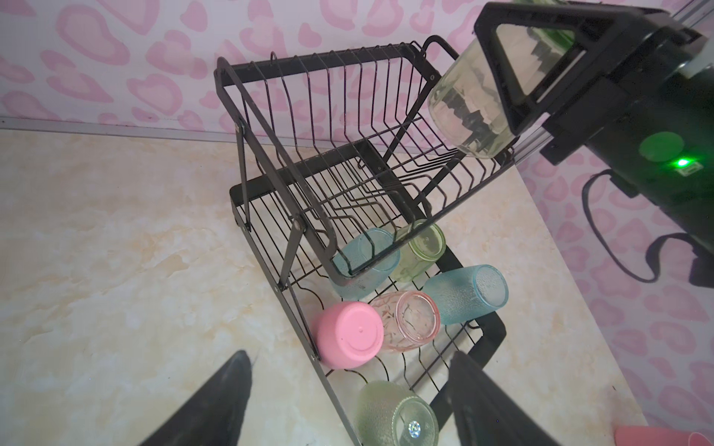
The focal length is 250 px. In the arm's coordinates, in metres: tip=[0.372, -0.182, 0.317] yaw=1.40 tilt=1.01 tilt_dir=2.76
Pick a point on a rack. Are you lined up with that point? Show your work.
Rack: pixel (385, 177)
Spot straight below the gripper: (280, 370)
Gap right in the image ≈ 0.161 m
Gap up in the image ≈ 0.314 m
Image right, in the arm's axes = (cos(yaw), sin(yaw)) = (cos(1.40), sin(1.40)) = (0.170, 0.985)
Image up, in the arm's axes = (-sin(yaw), cos(yaw)) = (-0.985, 0.170)
Move = gap right × image right + gap up × image up = 0.161 × (0.170, 0.985) + 0.314 × (-0.985, 0.170) = (-0.282, 0.212) m
New position = tip + move = (0.372, -0.182) + (-0.282, 0.212) = (0.090, 0.030) m
Length of the move = √((-0.282)² + 0.212²) = 0.353 m
Lined up (within 0.02 m)? 0.353 ≥ 0.02, so no
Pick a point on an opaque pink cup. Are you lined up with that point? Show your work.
Opaque pink cup: pixel (348, 330)
Spot straight below the gripper: (280, 370)
Gap right in the image ≈ 0.057 m
Gap up in the image ≈ 0.034 m
Image right, in the arm's axes = (cos(yaw), sin(yaw)) = (cos(1.40), sin(1.40)) = (0.170, 0.985)
Image up, in the arm's axes = (-sin(yaw), cos(yaw)) = (-0.985, 0.170)
Move = gap right × image right + gap up × image up = 0.057 × (0.170, 0.985) + 0.034 × (-0.985, 0.170) = (-0.024, 0.062) m
New position = tip + move = (0.372, -0.182) + (-0.024, 0.062) = (0.348, -0.120) m
Length of the move = √((-0.024)² + 0.062²) = 0.066 m
Lined up (within 0.02 m)? 0.066 ≥ 0.02, so no
